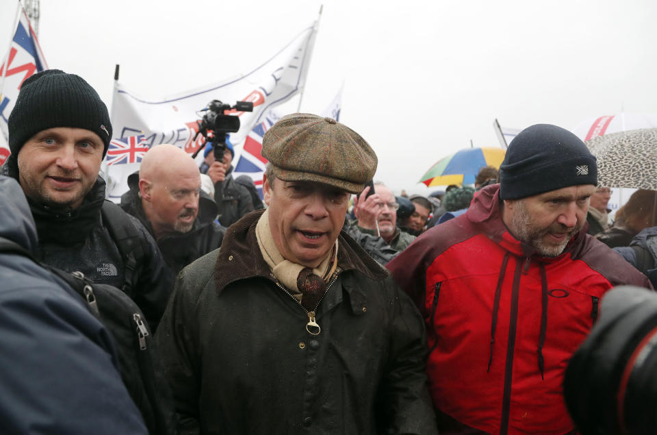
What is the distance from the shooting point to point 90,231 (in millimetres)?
2119

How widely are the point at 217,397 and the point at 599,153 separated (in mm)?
2799

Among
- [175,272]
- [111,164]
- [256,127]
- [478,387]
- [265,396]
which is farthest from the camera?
[256,127]

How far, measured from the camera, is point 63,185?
1.98m

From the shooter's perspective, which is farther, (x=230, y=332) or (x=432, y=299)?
(x=432, y=299)

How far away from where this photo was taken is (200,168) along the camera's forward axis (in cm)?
610

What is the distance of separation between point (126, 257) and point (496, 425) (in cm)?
184

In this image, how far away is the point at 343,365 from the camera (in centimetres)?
186

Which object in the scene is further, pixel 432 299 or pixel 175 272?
pixel 175 272

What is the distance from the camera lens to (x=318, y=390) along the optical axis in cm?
181

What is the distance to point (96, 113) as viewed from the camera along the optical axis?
2.06 meters

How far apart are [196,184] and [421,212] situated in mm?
3984

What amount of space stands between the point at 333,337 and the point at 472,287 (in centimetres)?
76

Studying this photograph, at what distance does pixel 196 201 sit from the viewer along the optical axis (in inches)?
132

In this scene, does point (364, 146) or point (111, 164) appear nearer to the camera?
point (364, 146)

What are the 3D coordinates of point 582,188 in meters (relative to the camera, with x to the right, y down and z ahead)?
(1.18, -0.13, 2.22)

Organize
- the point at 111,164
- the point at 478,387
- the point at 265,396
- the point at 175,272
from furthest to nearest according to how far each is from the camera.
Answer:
the point at 111,164 → the point at 175,272 → the point at 478,387 → the point at 265,396

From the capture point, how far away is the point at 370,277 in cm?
204

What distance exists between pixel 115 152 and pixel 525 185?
4774 mm

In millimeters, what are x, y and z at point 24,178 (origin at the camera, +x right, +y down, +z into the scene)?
(-1248, -160, 1966)

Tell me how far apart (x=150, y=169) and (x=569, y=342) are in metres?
2.74

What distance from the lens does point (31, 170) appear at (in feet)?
6.40

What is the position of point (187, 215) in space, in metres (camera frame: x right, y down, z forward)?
(-0.96, -0.01, 3.26)
